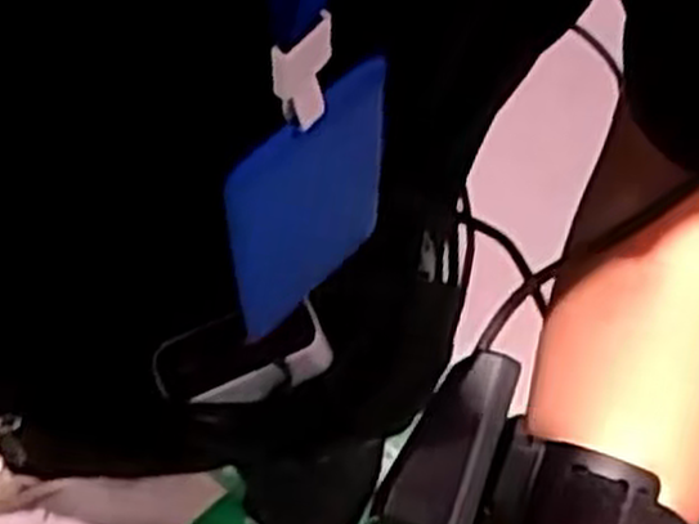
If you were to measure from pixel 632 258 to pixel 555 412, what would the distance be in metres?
0.060

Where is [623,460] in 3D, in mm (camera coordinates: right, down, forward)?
(90, 65, 332)

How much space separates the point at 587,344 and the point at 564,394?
1.9cm

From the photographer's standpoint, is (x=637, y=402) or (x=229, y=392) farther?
(x=229, y=392)

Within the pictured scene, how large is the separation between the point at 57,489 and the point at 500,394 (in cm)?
111.4

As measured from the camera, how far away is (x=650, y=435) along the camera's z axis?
0.333 m

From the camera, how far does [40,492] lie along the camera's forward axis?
1.348 m

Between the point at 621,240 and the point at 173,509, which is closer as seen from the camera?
the point at 621,240

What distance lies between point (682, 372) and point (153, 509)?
1148 mm

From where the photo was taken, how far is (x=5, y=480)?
1328mm

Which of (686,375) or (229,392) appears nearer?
(686,375)

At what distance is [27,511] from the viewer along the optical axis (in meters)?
1.417

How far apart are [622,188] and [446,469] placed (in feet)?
0.400

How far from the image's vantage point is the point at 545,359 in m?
0.372

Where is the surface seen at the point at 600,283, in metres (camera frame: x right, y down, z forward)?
(0.089, 0.008, 0.359)

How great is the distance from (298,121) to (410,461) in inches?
4.93

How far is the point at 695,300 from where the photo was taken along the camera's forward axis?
0.345 meters

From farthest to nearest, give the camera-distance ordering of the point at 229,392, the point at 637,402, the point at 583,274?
the point at 229,392 → the point at 583,274 → the point at 637,402

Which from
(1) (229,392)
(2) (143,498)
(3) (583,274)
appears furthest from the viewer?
(2) (143,498)

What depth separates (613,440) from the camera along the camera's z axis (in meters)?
0.334

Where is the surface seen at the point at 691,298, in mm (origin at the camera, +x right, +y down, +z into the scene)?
(117, 12, 345)

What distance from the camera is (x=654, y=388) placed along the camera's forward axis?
33.9 cm

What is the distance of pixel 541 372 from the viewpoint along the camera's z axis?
369 millimetres
